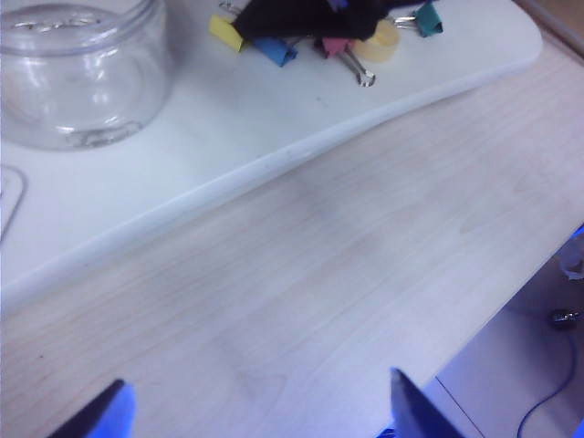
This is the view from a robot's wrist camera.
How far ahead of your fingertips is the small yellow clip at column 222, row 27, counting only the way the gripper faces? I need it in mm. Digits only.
226
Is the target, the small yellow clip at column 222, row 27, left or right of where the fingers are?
left
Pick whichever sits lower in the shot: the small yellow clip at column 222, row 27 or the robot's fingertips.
the robot's fingertips
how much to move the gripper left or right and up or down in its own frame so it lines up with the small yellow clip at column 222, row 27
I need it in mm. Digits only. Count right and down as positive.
[-42, -58]
